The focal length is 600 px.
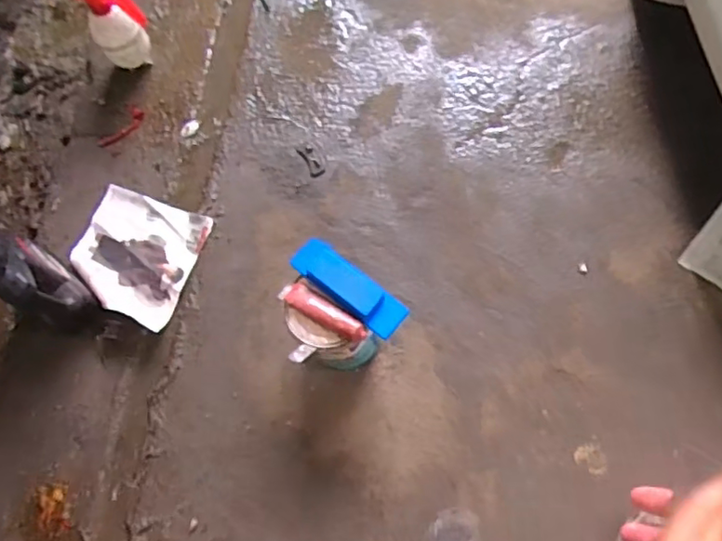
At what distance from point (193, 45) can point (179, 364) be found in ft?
2.436

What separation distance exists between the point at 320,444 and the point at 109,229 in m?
0.653

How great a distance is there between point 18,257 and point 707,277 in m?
1.331

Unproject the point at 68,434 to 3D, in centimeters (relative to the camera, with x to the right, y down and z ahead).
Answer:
(-60.2, 33.8, 125.5)

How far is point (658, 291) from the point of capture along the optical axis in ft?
4.074

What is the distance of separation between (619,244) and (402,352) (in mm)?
512

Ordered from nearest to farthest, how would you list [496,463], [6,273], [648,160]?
1. [6,273]
2. [496,463]
3. [648,160]

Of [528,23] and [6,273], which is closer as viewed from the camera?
[6,273]

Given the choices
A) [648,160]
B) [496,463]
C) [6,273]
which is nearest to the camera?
[6,273]

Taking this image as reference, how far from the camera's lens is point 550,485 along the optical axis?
1.169 m

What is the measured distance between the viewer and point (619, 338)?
48.85 inches

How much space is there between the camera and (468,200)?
133.4 centimetres

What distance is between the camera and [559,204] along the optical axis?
1313 millimetres

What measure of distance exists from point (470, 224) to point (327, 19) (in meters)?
0.597

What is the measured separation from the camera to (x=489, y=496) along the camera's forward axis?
117.0 cm

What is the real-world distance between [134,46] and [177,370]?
0.695 meters

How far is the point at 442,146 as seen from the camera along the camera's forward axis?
1362 mm

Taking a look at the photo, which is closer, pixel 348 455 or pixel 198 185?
pixel 348 455

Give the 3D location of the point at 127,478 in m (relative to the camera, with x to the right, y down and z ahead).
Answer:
(-0.469, 0.419, 1.225)

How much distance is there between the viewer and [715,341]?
120.9 centimetres

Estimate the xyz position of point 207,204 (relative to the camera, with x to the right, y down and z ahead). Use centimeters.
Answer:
(-33.9, -14.6, 134.6)

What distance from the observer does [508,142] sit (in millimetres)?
1353
